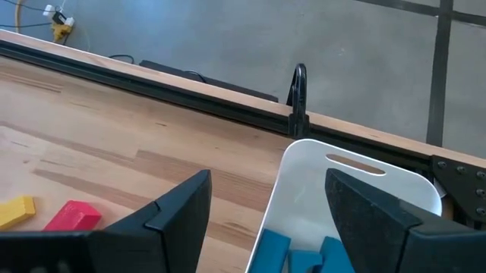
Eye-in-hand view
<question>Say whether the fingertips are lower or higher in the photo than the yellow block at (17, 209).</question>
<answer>higher</answer>
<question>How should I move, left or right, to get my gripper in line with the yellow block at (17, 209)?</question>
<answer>left</answer>
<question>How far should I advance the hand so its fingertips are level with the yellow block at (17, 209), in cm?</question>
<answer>13.9 cm</answer>
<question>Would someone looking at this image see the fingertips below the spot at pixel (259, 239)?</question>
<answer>no</answer>
